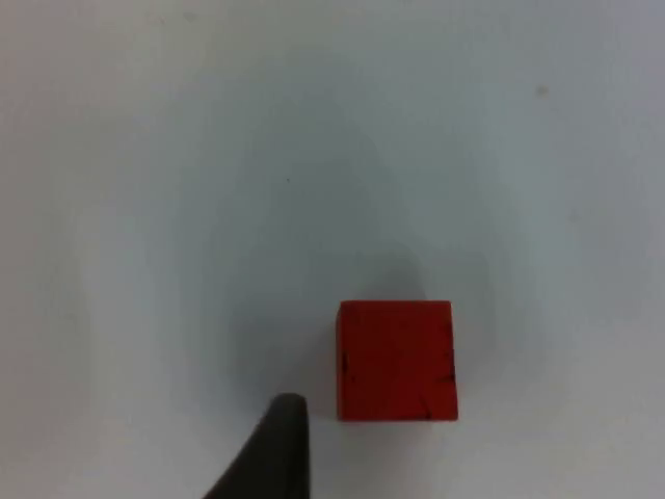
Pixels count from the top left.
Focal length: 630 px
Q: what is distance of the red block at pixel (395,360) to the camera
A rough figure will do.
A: 26 centimetres
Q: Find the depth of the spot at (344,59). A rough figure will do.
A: 36 centimetres
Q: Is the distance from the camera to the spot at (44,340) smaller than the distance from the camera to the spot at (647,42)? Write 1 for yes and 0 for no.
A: 1
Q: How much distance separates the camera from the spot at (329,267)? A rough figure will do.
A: 33 centimetres
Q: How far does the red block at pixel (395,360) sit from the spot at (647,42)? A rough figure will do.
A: 25 centimetres
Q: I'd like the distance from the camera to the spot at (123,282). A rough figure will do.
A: 32 centimetres
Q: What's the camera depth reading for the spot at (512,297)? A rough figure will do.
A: 32 centimetres
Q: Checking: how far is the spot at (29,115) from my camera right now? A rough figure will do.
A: 35 centimetres
